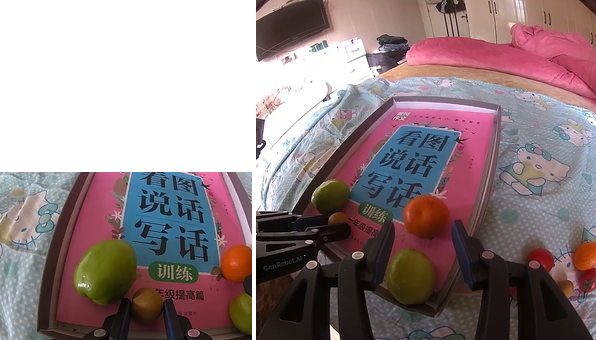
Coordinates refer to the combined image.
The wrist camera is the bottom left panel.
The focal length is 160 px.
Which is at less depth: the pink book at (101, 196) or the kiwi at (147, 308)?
The kiwi

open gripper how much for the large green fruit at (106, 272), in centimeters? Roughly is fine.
About 4 cm

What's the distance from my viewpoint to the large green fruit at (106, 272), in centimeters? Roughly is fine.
About 10 cm

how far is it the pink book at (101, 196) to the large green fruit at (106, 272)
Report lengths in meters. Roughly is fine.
About 0.11 m

